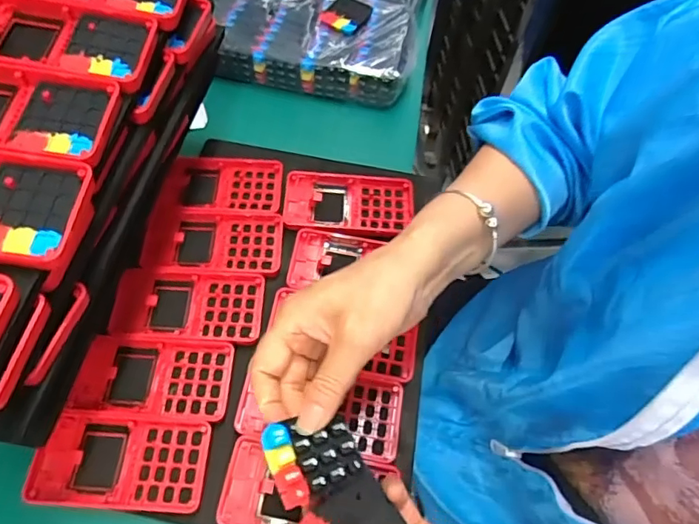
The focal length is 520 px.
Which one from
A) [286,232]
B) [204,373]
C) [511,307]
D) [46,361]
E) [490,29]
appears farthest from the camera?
[490,29]

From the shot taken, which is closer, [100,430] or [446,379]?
[100,430]

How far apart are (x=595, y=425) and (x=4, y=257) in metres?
0.35

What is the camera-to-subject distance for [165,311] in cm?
44.8

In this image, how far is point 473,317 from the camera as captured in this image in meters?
0.59

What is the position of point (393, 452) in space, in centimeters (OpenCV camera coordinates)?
(3.2, 14.2, 39.7)

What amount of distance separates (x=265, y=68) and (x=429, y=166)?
3.005ft

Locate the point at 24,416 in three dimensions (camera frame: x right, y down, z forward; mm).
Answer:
(-182, 86, 288)

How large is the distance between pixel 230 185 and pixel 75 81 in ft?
0.69

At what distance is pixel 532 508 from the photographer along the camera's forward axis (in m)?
0.39

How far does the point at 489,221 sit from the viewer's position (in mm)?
368

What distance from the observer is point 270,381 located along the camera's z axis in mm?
318

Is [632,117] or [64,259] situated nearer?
[64,259]

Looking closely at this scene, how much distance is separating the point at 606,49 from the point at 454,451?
14.18 inches

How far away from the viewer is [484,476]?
18.09 inches

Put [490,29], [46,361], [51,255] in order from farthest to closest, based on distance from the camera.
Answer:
[490,29] > [46,361] > [51,255]

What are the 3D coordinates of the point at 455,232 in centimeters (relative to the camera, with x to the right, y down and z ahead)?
(7.0, -2.0, 35.2)

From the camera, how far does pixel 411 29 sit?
61.0cm

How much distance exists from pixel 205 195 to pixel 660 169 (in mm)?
384

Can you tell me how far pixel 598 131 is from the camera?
37.1cm

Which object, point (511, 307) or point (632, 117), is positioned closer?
point (632, 117)

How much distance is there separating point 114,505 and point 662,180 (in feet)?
1.33

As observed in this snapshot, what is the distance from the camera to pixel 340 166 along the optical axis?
1.783 feet
